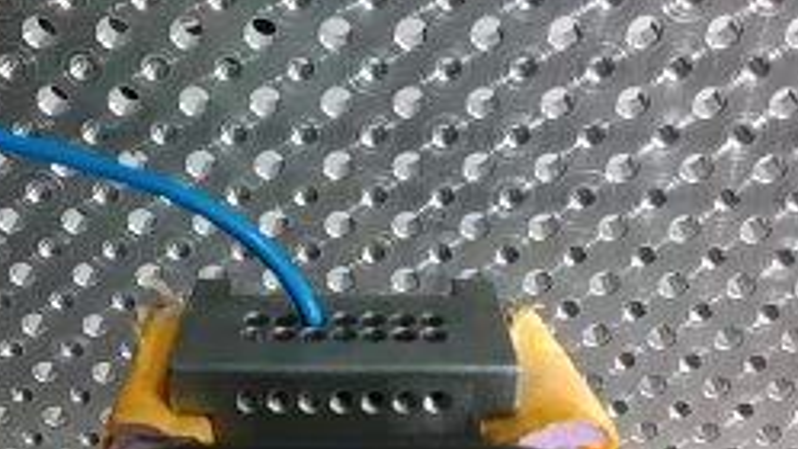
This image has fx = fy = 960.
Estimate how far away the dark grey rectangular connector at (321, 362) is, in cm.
12.1
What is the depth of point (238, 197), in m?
0.29
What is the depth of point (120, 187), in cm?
28.7
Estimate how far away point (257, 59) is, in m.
0.26
